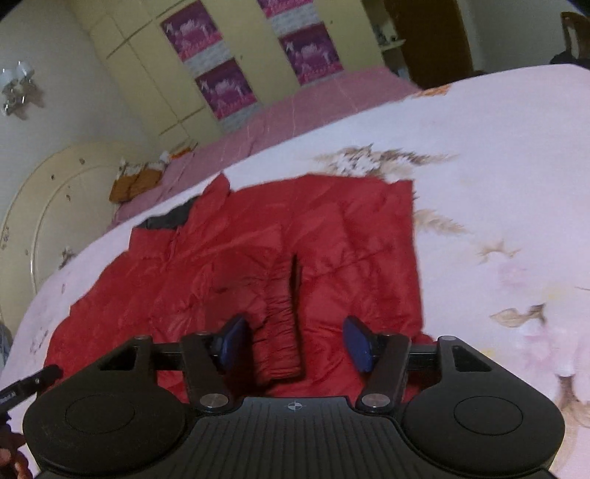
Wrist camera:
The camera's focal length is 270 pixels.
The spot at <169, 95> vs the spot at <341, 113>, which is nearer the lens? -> the spot at <341, 113>
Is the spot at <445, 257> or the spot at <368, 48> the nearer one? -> the spot at <445, 257>
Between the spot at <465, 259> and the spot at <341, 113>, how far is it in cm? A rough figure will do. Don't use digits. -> one hundred two centimetres
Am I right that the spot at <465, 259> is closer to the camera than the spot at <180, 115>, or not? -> yes
